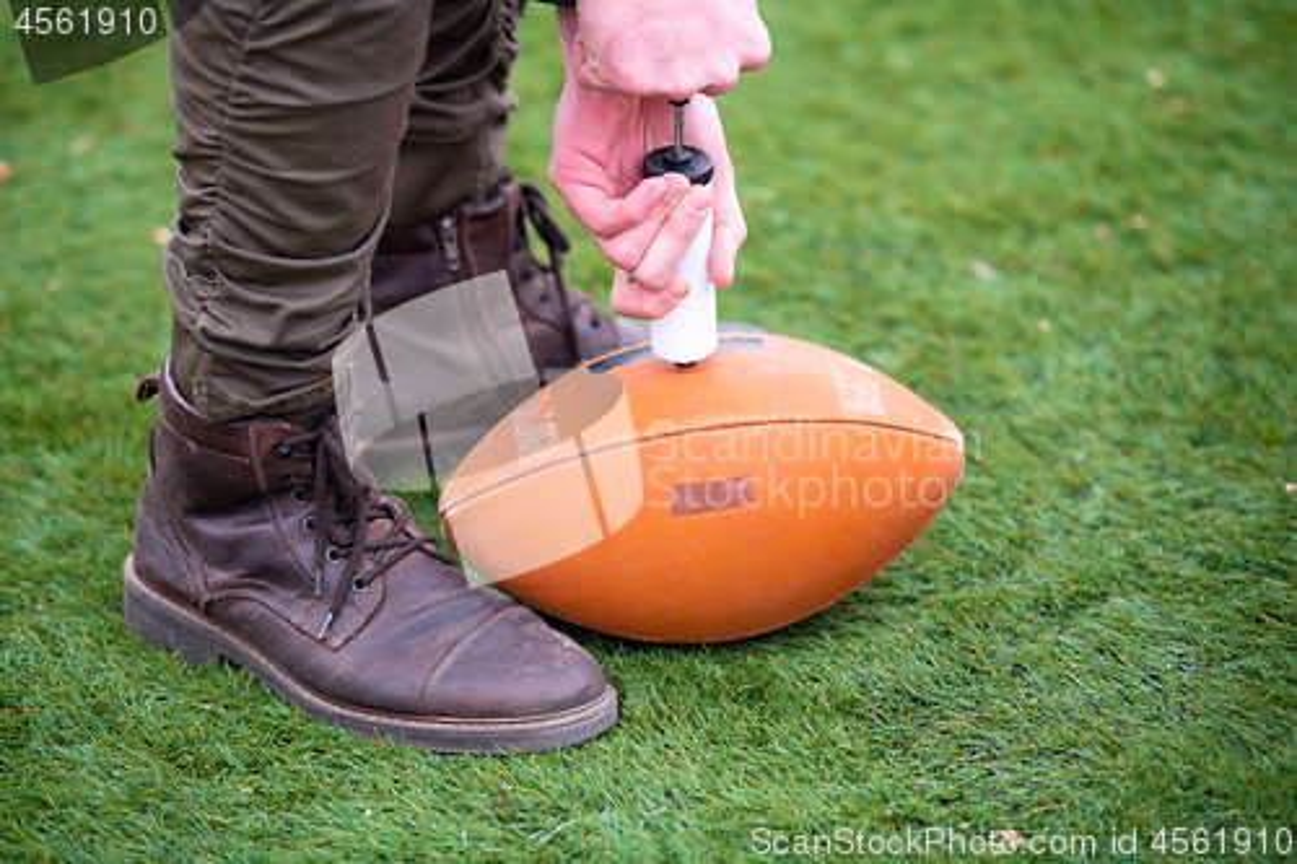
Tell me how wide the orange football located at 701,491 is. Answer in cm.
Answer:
approx. 13.9 centimeters
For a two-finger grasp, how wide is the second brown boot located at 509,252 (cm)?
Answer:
approx. 10.7 centimeters
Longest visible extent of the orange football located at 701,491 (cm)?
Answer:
approx. 27.2 centimeters
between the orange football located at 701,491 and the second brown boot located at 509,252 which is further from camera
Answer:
the second brown boot
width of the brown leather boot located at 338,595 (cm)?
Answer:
approx. 11.5 centimeters
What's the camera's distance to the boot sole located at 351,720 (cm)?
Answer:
approx. 81.2 centimeters
